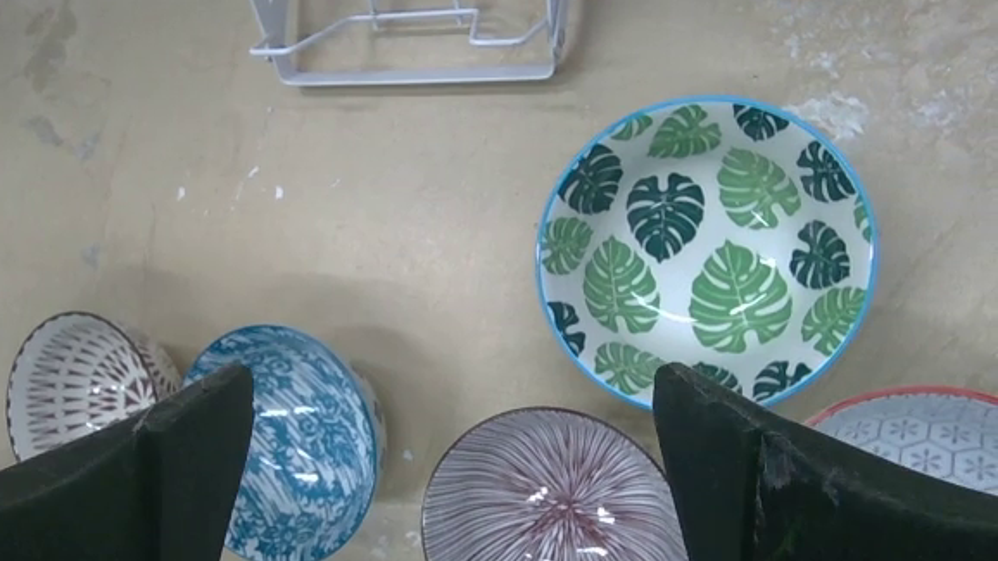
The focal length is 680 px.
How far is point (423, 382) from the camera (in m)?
0.359
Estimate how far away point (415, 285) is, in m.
0.359
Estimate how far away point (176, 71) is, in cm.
41.1
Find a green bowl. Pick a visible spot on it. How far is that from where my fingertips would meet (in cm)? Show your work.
Where the fingertips would meet: at (451, 380), depth: about 15.0 cm
Green bowl: at (705, 251), depth: about 29.7 cm
Ahead = object depth - fingertip depth = 29.7 - 15.0 = 14.7 cm
Right of the fingertips: about 11.0 cm
Down from the fingertips: about -4.1 cm
Total distance = sqrt(ahead^2 + right^2 + down^2) = sqrt(14.7^2 + 11.0^2 + (-4.1)^2) = 18.8 cm
